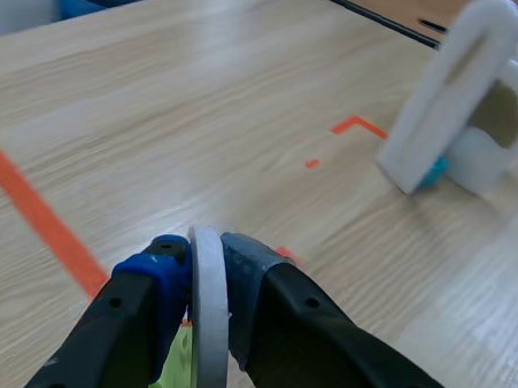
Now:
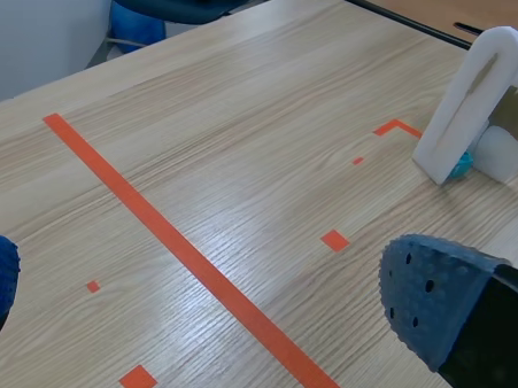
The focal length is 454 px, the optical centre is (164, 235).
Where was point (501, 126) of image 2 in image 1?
[480, 128]
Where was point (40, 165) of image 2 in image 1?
out of view
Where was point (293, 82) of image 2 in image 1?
[240, 67]
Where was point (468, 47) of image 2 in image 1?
[434, 43]
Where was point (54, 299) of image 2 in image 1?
out of view
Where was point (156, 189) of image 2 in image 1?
[60, 187]
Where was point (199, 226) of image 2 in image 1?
[111, 236]
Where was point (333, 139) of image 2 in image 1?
[285, 135]
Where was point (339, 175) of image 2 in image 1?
[290, 178]
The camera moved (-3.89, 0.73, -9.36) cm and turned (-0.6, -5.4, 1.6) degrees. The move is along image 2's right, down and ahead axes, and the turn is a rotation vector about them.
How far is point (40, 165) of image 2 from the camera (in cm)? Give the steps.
Match in image 1: out of view, so can't triangulate
Estimated depth ≈ 44.7 cm
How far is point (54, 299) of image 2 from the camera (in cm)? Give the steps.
Match in image 1: out of view, so can't triangulate
Estimated depth ≈ 35.8 cm
